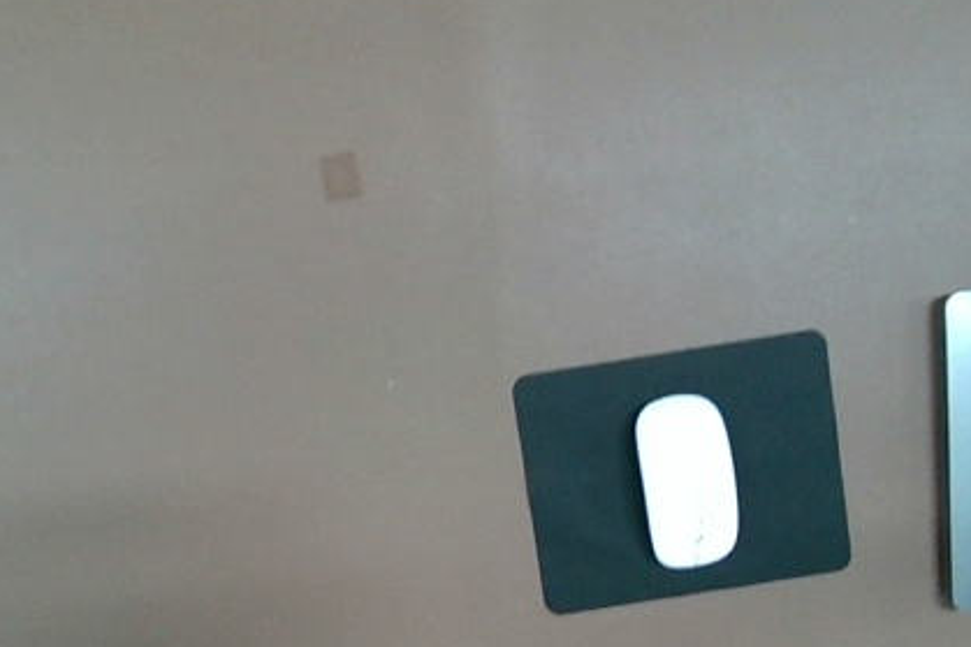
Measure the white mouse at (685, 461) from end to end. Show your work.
Physical size: about 11.7 cm
Edge pixels: (676, 394), (701, 566)
Apparent size = sqrt((701 - 676)^2 + (566 - 394)^2) = 174 px
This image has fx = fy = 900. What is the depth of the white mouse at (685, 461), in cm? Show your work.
Distance = focal length * physical size / apparent size = 900 * 11.7 / 174 = 60.5 cm
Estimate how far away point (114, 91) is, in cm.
57.2
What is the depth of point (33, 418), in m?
0.60
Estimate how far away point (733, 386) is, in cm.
58.9
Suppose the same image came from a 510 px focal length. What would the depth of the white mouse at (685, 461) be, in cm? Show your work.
Distance = focal length * physical size / apparent size = 510 * 11.7 / 174 = 34.3 cm
